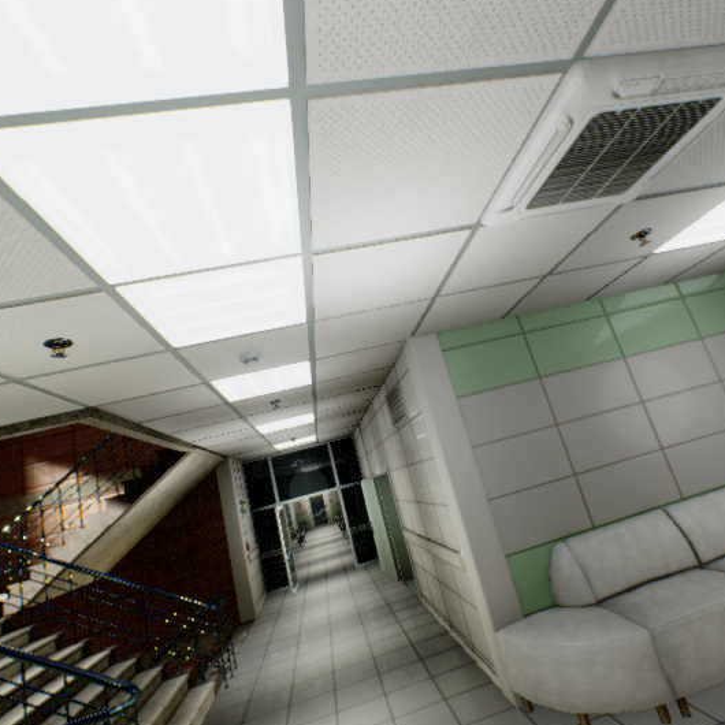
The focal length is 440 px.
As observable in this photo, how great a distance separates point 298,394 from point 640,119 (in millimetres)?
4466

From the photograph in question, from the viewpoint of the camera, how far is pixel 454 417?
4.21 meters

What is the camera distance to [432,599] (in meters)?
6.15

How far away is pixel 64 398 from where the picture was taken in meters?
3.62

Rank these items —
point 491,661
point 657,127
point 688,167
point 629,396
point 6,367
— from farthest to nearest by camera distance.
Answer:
point 629,396
point 491,661
point 6,367
point 688,167
point 657,127

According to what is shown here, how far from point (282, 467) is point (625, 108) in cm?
1107

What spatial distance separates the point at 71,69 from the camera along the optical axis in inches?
46.2

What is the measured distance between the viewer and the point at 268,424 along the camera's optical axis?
714 centimetres

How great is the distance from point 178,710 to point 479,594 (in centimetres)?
375

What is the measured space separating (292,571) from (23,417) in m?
8.19

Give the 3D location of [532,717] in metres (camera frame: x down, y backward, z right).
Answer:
(2.78, -3.40, 1.34)

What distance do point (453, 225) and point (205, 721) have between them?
19.1 ft

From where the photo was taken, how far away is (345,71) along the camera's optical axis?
1369mm

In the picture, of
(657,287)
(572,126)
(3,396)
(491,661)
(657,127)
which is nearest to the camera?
(572,126)

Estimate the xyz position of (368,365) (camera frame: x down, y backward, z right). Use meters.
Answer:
(0.04, -5.05, 0.08)

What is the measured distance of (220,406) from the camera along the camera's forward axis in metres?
5.16

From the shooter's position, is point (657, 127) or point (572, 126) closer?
point (572, 126)

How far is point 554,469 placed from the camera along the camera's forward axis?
165 inches

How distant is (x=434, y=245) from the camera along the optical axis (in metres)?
2.62

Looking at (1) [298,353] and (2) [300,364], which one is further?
(2) [300,364]

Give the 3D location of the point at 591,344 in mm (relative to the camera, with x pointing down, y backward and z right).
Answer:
(-197, -4605, 2449)

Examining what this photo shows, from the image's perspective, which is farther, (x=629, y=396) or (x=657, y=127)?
(x=629, y=396)

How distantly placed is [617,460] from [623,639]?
68.0 inches
